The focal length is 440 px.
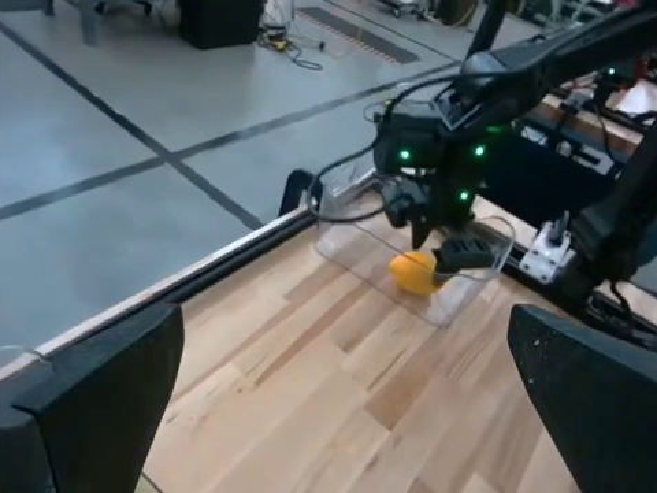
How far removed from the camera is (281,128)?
278.3 cm

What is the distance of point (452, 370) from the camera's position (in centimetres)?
56.0

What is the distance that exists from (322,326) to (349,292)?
0.251ft

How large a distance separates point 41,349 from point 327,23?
4935 millimetres

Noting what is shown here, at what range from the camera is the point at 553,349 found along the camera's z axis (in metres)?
0.09

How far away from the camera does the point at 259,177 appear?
7.637 ft

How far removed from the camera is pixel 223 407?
44.8 centimetres

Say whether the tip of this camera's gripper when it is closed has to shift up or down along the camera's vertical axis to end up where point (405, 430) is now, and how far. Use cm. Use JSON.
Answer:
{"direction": "down", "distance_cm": 18.0}

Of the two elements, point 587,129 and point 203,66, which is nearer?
point 587,129

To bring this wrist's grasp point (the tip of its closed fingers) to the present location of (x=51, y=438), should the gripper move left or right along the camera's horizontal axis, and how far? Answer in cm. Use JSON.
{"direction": "left", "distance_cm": 4.4}

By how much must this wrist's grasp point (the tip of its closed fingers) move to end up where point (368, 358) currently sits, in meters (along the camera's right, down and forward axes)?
(0.043, 0.116, 0.432)

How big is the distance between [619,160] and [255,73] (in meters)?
2.59

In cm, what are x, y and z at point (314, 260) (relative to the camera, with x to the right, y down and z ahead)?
(-2.2, 2.1, 64.5)

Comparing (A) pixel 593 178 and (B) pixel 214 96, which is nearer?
(A) pixel 593 178

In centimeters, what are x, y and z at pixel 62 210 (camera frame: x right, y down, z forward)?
(-112.1, -15.2, 181.2)

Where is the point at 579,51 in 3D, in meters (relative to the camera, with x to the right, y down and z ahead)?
(0.244, -0.190, 0.439)

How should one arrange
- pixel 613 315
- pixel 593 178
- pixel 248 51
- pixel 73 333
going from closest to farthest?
pixel 73 333, pixel 613 315, pixel 593 178, pixel 248 51

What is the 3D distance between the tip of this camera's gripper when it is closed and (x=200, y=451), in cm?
37.1

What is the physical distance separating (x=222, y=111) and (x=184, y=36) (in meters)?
1.16

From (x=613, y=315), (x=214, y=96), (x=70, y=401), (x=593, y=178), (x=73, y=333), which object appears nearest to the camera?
(x=70, y=401)

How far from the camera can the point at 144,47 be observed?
3206 mm

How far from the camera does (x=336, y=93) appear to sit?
3.38 m

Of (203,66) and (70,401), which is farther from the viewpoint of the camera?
(203,66)

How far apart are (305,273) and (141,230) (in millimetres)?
1435

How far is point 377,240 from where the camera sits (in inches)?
28.12

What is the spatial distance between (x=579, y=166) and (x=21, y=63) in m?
3.05

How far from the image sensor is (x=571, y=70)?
17.62 inches
